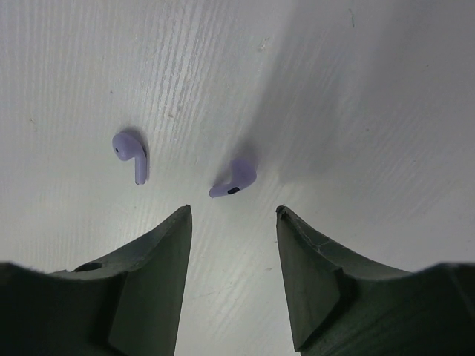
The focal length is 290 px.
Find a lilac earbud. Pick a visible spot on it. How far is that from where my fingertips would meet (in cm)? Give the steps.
Where the fingertips would meet: at (233, 211), depth ≈ 14.9 cm
Lilac earbud: at (245, 174), depth ≈ 15.5 cm
Forward = object depth - fingertip depth = 15.5 - 14.9 = 0.6 cm
Right of the fingertips ≈ 0.6 cm
Down from the fingertips ≈ -1.9 cm
Distance = sqrt(forward^2 + right^2 + down^2) = sqrt(0.6^2 + 0.6^2 + (-1.9)^2) = 2.1 cm
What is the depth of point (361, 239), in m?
0.176
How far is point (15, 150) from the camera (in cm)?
18.1
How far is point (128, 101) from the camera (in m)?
0.155
